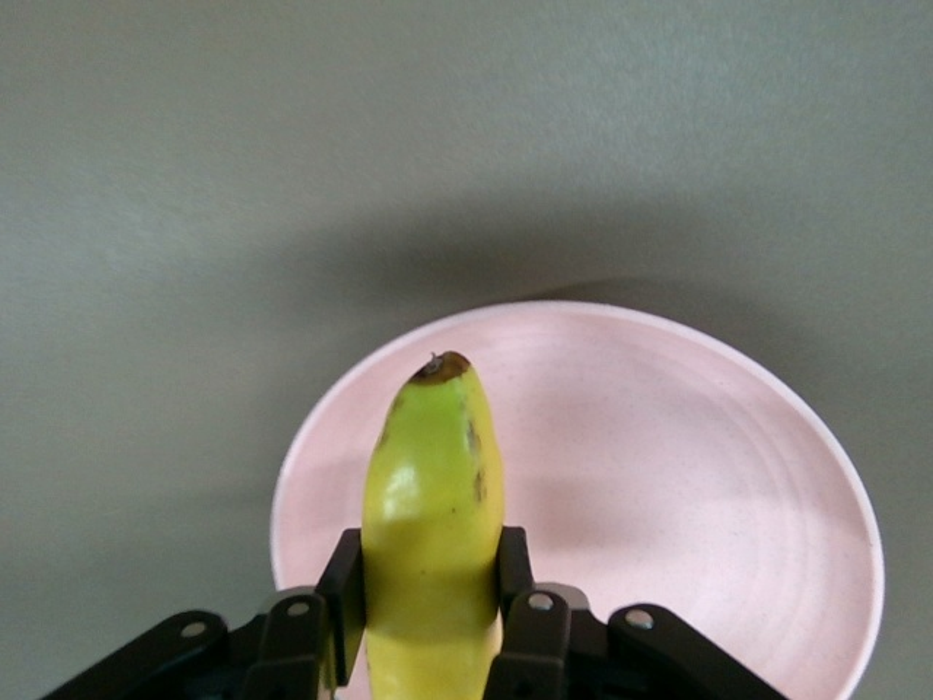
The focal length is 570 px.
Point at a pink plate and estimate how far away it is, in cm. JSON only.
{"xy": [675, 480], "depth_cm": 19.3}
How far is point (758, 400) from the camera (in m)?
0.170
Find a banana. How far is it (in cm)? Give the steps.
Pixel: (432, 499)
Endpoints: (362, 525), (502, 525)
Span in pixels = 502 − 362 = 140 px
True span ≈ 3.6 cm
Distance = focal length × true span / span in pixels = 570 × 3.6 / 140 = 14.7 cm
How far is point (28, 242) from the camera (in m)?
0.211
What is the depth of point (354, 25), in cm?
17.1
